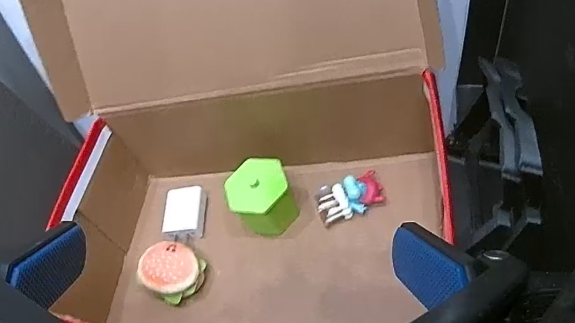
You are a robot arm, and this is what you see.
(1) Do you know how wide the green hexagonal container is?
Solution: 50 millimetres
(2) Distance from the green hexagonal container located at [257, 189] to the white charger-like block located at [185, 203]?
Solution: 88 millimetres
